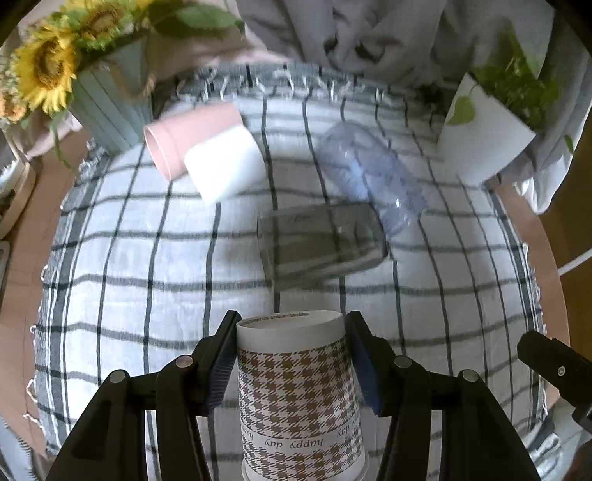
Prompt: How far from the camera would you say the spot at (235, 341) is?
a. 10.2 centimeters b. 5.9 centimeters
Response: a

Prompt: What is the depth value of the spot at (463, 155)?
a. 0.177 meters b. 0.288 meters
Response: b

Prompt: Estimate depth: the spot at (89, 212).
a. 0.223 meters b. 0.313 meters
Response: a

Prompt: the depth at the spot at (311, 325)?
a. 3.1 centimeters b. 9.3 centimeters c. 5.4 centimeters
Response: b

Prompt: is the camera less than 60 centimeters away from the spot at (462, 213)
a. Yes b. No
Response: a

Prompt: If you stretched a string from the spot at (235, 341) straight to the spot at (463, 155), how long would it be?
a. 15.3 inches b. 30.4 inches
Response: a

